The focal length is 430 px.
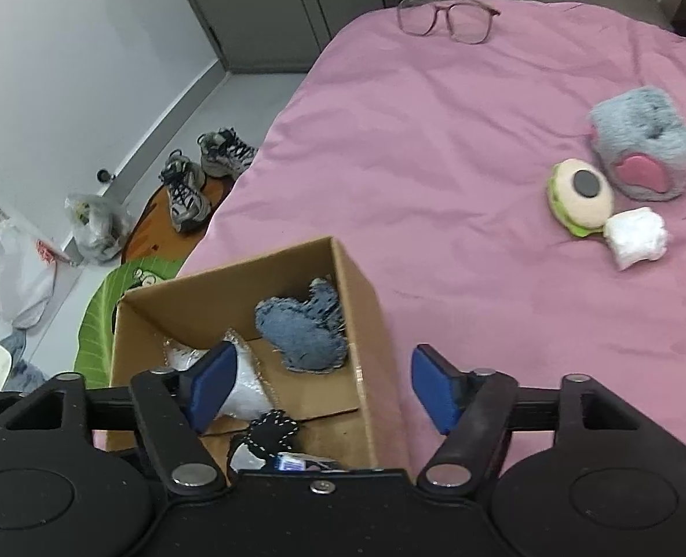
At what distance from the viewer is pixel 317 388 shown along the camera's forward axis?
0.289 m

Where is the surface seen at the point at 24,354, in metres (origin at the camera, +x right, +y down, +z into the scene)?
(-0.944, 0.247, 1.026)

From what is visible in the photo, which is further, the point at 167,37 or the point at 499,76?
the point at 167,37

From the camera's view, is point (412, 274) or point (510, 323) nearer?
point (510, 323)

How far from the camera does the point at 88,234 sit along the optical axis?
40.75 inches

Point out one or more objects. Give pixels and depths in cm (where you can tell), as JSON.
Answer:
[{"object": "black stitched toy", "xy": [272, 429], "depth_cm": 26.4}, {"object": "grey-blue plush", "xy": [641, 142], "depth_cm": 25.4}, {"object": "blue denim toy", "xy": [302, 334], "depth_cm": 27.2}, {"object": "white wad", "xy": [634, 235], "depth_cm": 25.1}, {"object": "cream round toy", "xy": [583, 200], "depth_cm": 28.5}, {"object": "open cardboard box", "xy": [368, 317]}]

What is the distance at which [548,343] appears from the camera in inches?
10.29

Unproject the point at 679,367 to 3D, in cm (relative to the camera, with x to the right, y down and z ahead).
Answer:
(21.9, 6.3, 21.5)

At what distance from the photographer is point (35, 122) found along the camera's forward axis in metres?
0.916

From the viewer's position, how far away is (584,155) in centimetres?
32.3

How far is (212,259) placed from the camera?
376 millimetres

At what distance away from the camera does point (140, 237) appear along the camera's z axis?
1.125 m

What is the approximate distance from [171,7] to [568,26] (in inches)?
51.85

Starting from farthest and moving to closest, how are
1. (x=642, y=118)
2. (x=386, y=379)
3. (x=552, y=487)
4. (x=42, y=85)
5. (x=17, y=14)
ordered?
(x=42, y=85) > (x=17, y=14) > (x=642, y=118) > (x=386, y=379) > (x=552, y=487)

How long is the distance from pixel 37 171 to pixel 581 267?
127.2 centimetres

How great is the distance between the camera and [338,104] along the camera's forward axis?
0.439 m

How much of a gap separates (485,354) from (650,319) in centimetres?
12.2

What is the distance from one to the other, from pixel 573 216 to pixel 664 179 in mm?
89
